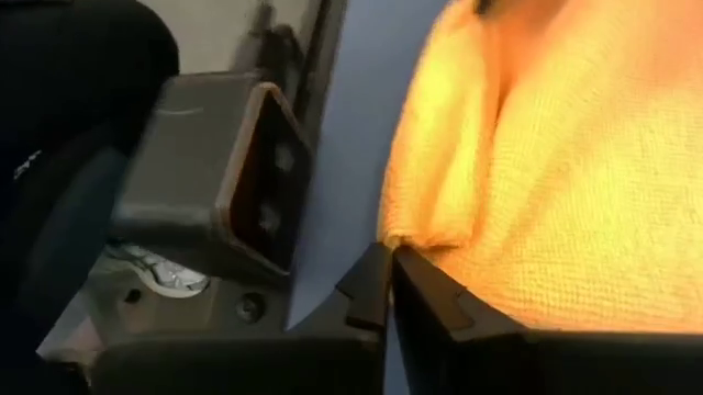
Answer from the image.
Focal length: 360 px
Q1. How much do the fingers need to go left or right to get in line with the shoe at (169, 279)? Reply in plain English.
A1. The side-to-side move that centers the gripper on the shoe at (169, 279) is 7.3 cm to the left.

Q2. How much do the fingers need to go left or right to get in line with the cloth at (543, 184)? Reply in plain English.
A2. The side-to-side move that centers the gripper on the cloth at (543, 184) is 5.1 cm to the right.

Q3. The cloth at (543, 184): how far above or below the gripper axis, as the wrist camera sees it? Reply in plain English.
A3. According to the wrist camera, the cloth at (543, 184) sits relative to the claw's center line at 2.0 cm up.

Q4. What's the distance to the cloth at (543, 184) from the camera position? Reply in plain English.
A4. The photo places the cloth at (543, 184) at a depth of 11.5 cm.

